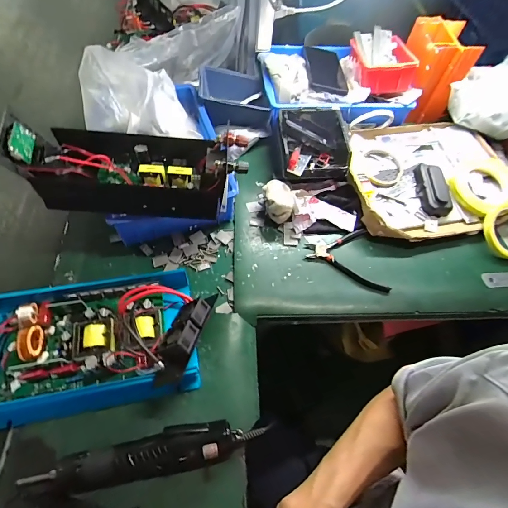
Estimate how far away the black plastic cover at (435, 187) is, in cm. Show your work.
Edges: (427, 164), (440, 217)
Real span across the line of sight ≈ 9.9 cm
Span in the image = √((440 - 427)² + (217 - 164)²) = 55 px
Focal length ≈ 330 px
Distance = focal length · real span / span in the image = 330 · 9.9 / 55 = 59.4 cm
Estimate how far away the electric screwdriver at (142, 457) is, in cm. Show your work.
Edges: (15, 484), (266, 430)
Real span across the line of sight ≈ 30.0 cm
Span in the image = √((266 - 15)² + (484 - 430)²) = 257 px
Distance = focal length · real span / span in the image = 330 · 30.0 / 257 = 38.5 cm
